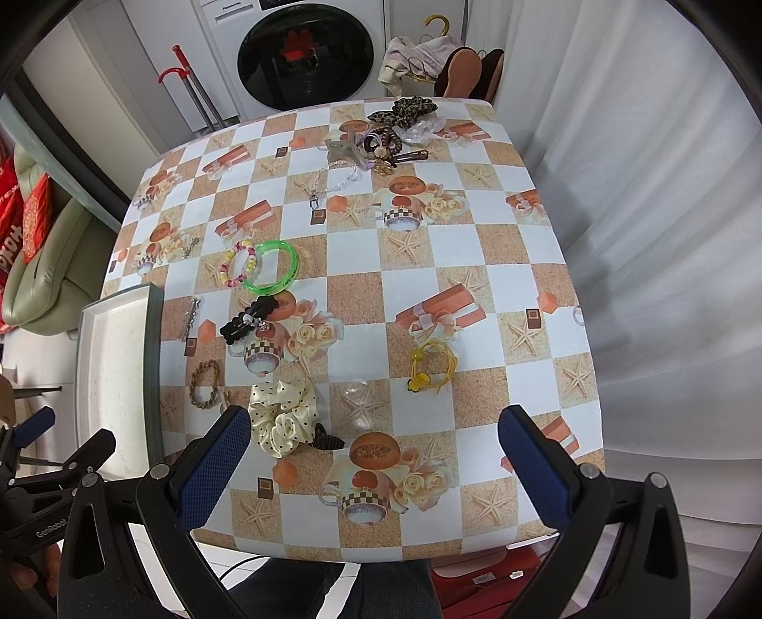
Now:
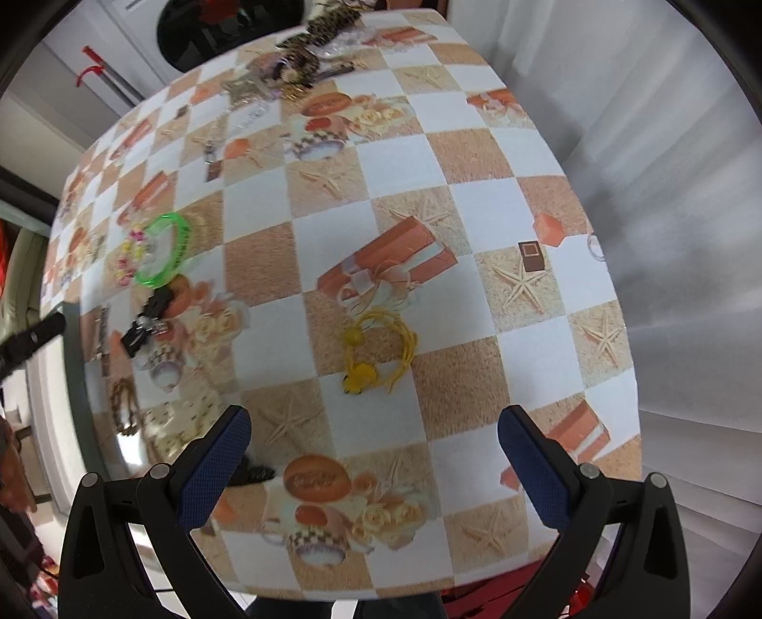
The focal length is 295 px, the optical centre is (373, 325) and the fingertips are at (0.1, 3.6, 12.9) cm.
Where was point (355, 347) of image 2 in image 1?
[418, 362]
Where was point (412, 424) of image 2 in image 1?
[447, 417]
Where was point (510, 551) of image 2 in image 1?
[504, 522]
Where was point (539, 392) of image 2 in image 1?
[529, 406]
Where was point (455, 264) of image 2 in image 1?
[484, 318]
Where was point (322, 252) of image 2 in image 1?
[401, 297]
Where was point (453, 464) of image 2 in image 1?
[470, 448]
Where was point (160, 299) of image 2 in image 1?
[265, 305]
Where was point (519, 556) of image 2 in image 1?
[510, 529]
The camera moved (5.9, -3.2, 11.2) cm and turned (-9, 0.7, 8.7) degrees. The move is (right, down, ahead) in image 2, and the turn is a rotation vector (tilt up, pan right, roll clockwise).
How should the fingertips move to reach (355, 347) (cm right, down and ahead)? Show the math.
Same point in image 1: (418, 362)
Lens distortion: small
Without the rotation = (418, 362) rotated by (9, -0.7, -8.7) degrees = (416, 309)
Shift in x = 416 - 355 = 61 px
Pixels from centre = 416 - 373 = 43 px
Depth = (focal length × move right - pixels from centre × move ahead) / shift = (295 × 5.9 - 43 × 11.2) / 61 = (1740.5 - 481.6) / 61 = 1258.9 / 61 = 20.6 cm
Right of the camera = (x - centre x) × depth / focal length = (355 - 373) × 20.6 / 295 = -1.3 cm
Down from the camera = (y - centre y) × depth / focal length = (347 - 325) × 20.6 / 295 = 1.5 cm
Offset = (right, down, depth) - fingertips = (-1.3, 1.5, 20.6) - (0.1, 3.6, 12.9) = (-1.4, -2.1, 7.7) cm
Between the fingers? no
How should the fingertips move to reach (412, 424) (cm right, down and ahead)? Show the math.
Same point in image 1: (447, 417)
Lens distortion: small
Without the rotation = (447, 417) rotated by (9, -0.7, -8.7) degrees = (450, 357)
Shift in y = 357 - 424 = -67 px
Pixels from centre = 357 - 325 = 32 px
Depth = (focal length × move down - pixels from centre × move ahead) / shift = (295 × (-3.2) - 32 × 11.2) / (-67) = (-944 - 358.4) / (-67) = -1302.4 / (-67) = 19.4 cm
Right of the camera ≈ 2.7 cm
Down from the camera ≈ 6.9 cm
Offset = (right, down, depth) - fingertips = (2.7, 6.9, 19.4) - (0.1, 3.6, 12.9) = (2.6, 3.3, 6.5) cm
Between the fingers? no
